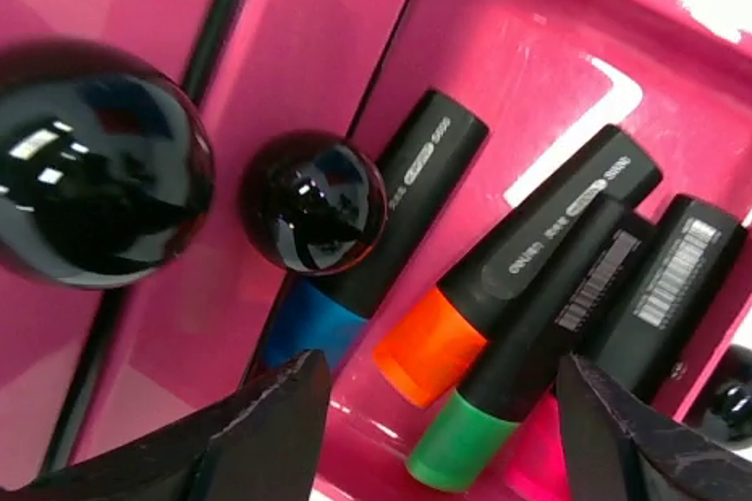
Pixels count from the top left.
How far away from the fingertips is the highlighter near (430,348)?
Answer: 4.8 cm
